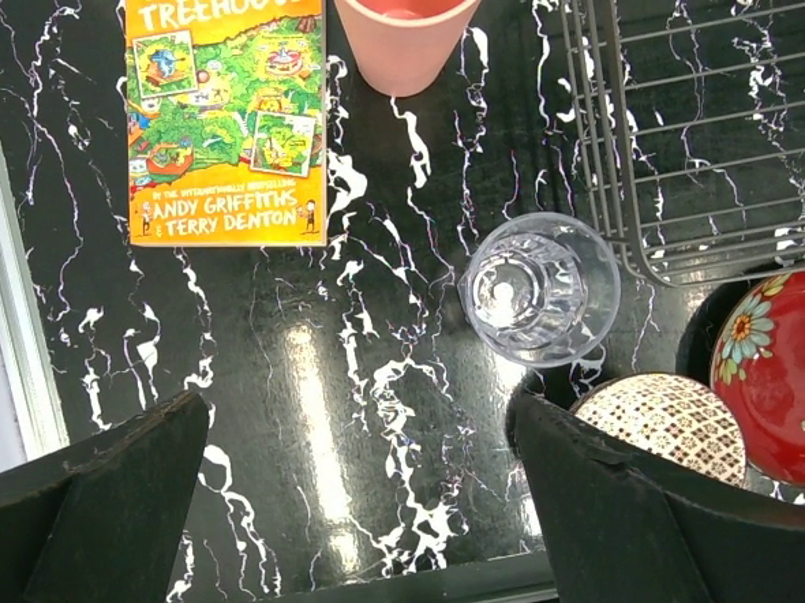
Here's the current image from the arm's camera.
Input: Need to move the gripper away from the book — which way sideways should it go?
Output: right
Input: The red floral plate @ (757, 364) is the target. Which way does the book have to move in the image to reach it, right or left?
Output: right
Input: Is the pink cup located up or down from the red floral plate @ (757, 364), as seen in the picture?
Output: up
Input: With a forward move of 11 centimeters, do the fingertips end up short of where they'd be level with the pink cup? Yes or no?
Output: yes
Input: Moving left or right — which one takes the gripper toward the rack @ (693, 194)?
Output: right
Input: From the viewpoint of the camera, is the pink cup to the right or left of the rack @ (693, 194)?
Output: left
